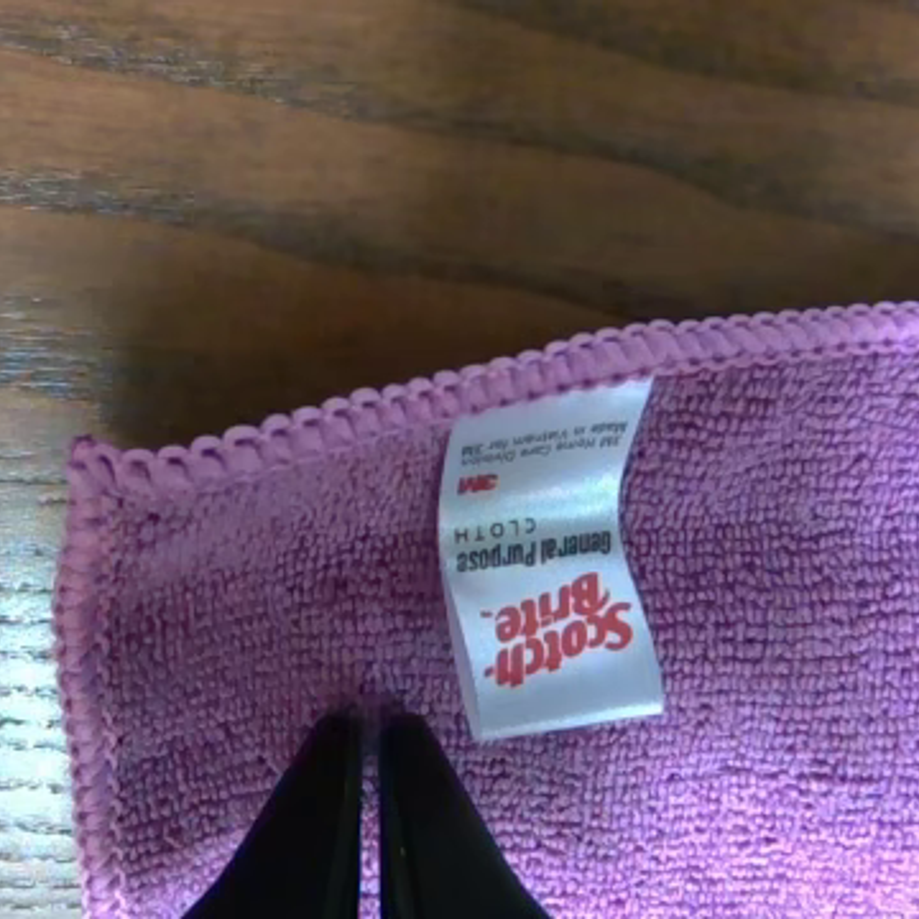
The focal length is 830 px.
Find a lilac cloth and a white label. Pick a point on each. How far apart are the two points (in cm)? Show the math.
Lilac cloth: at (899, 488), depth ≈ 9.2 cm
White label: at (547, 624), depth ≈ 8.9 cm
Gap across the image ≈ 4.3 cm
Depth gap = 9.2 - 8.9 = 0.3 cm
Straight-line distance = √(gap across the image² + depth gap²) = √(4.3² + 0.3²) = 4.3 cm
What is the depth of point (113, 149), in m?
0.084
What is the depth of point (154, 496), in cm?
8.3
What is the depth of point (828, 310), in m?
0.088
